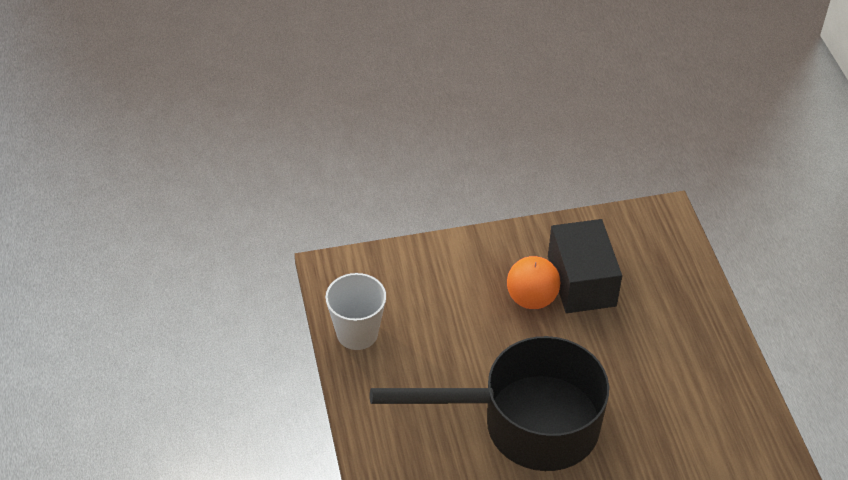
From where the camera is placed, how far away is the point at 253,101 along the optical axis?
3.41m

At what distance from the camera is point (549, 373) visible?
2.07 m

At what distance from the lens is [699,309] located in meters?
2.17

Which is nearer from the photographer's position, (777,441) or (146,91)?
(777,441)

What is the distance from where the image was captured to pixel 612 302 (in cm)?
215.9

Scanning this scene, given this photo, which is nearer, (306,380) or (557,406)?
(557,406)

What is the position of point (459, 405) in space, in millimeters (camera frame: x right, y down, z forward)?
(52, 243, 2046)

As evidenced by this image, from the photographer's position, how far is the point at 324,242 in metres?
3.11

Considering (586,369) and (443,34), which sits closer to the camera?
(586,369)

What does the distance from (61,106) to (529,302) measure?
1.69 metres

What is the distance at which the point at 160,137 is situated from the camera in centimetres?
332.2

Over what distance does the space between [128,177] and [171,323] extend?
0.45m

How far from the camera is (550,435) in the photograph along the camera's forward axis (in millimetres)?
1900

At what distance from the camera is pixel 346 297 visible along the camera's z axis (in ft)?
6.94

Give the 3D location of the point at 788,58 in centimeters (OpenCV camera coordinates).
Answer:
(92.3, -45.9, 353.1)

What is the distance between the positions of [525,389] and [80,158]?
1598mm

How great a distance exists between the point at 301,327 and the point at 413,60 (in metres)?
0.88
